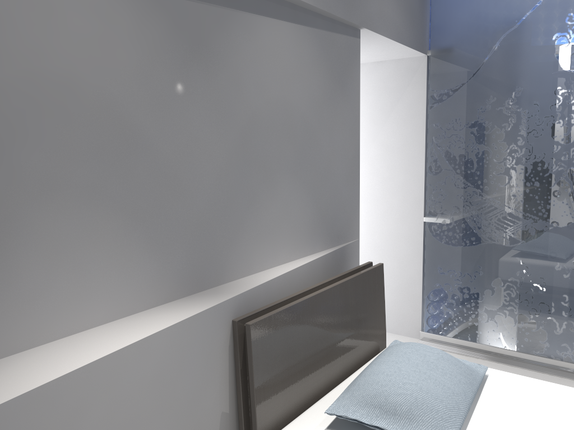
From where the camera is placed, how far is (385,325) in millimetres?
2496

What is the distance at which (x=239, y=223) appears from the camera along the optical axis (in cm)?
190

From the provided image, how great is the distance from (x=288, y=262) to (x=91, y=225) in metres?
0.98

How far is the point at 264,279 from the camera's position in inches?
75.4

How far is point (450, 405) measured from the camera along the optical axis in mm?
1704

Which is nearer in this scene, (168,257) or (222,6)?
(168,257)

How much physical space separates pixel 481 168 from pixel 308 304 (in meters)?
1.85

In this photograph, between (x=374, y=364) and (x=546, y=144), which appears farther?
(x=546, y=144)

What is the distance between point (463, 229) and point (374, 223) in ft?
2.18

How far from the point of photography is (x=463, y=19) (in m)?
3.16

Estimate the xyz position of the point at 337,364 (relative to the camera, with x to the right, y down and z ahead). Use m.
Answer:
(0.21, 0.64, 2.11)

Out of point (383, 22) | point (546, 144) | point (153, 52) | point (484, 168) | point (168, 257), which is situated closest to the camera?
point (153, 52)

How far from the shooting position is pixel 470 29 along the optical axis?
124 inches

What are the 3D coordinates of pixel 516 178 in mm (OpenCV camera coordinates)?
(1424, -228, 3083)

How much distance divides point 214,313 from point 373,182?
91.5 inches

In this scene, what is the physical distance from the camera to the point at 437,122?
3.33 m

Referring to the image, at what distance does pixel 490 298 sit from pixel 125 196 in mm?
2615

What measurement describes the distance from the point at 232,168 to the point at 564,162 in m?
2.13

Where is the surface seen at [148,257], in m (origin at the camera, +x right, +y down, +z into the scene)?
(-0.44, 0.13, 1.56)

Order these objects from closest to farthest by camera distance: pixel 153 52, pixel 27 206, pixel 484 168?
pixel 27 206
pixel 153 52
pixel 484 168

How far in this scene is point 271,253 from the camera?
81.7 inches

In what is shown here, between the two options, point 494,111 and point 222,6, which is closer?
point 222,6

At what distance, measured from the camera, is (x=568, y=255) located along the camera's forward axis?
297cm
